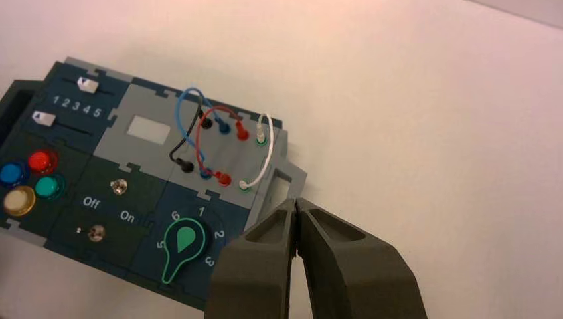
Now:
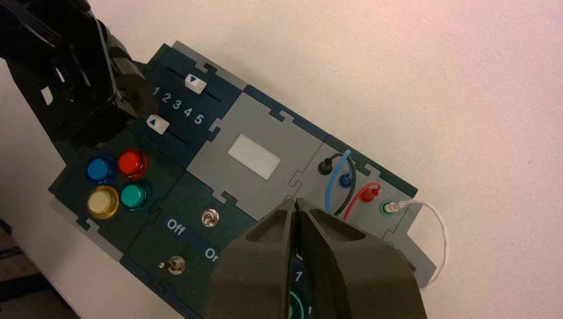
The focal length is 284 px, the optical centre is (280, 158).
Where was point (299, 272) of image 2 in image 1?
[202, 208]
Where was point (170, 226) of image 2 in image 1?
[86, 203]
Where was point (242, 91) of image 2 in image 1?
[130, 83]
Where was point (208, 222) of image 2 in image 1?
[119, 190]
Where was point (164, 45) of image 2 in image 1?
[57, 63]
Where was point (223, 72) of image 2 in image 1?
[112, 72]
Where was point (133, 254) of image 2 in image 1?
[56, 236]
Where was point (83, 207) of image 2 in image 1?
[2, 209]
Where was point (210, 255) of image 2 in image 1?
[125, 216]
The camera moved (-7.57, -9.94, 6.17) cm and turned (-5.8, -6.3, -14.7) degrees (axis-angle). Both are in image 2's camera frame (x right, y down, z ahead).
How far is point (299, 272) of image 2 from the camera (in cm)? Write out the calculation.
Same point in image 1: (202, 208)
Lens distortion: small
With the camera's turn undone = (202, 208) rotated by (5.8, 6.3, 14.7) degrees = (229, 161)
Disparity in y = 161 - 272 = -111 px
Pixels from centre = 161 - 158 = 3 px
Depth = (focal length × move down - pixels from centre × move ahead) / disparity = (284 × (-9.94) - 3 × 6.17) / (-111) = (-2822.96 - 18.51) / (-111) = -2841.47 / (-111) = 25.6 cm
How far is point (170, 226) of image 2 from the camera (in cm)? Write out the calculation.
Same point in image 1: (86, 203)
Lens distortion: small
With the camera's turn undone = (86, 203) rotated by (5.8, 6.3, 14.7) degrees = (128, 129)
Disparity in y = 129 - 226 = -97 px
Pixels from centre = 129 - 158 = -29 px
Depth = (focal length × move down - pixels from centre × move ahead) / disparity = (284 × (-9.94) - (-29) × 6.17) / (-97) = (-2822.96 - (-178.93)) / (-97) = -2644.03 / (-97) = 27.3 cm
